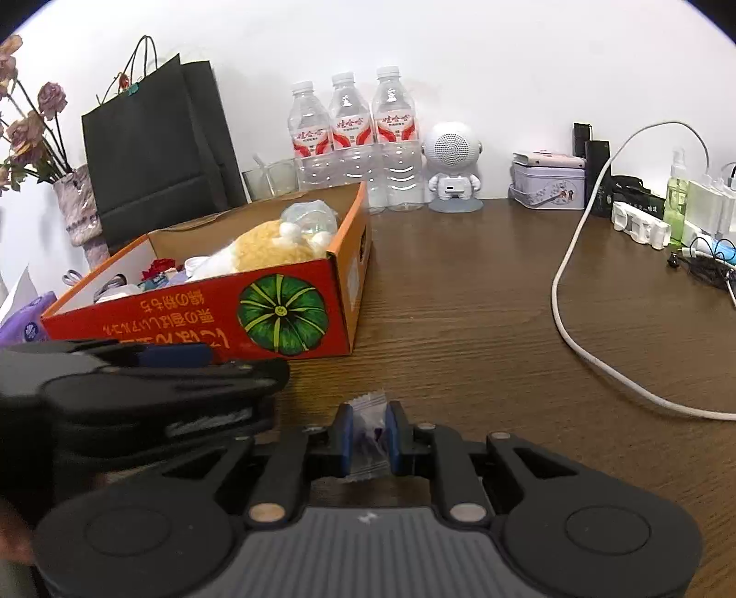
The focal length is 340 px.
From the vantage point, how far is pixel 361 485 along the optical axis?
143 mm

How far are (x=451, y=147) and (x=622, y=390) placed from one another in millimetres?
383

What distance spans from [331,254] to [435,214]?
0.32 meters

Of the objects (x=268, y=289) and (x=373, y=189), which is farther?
(x=373, y=189)

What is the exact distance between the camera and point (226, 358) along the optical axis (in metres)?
0.23

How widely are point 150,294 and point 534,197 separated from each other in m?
0.48

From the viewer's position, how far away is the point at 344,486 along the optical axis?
14.5 cm

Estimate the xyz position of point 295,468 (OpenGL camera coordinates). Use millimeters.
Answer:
(-17, -31, -72)

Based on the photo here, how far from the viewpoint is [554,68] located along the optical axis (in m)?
0.36

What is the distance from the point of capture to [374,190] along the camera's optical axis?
49.0 cm

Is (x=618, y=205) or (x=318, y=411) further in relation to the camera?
(x=618, y=205)

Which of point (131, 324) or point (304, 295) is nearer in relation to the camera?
point (304, 295)

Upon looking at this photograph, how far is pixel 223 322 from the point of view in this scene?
0.21m

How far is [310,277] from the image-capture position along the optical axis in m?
0.19

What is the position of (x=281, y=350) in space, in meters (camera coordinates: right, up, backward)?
(-0.059, -0.012, -0.222)

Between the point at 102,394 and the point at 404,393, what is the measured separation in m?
0.15

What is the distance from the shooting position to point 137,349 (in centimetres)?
15.8

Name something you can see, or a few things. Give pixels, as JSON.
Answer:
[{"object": "clear wrapper", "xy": [368, 430]}]
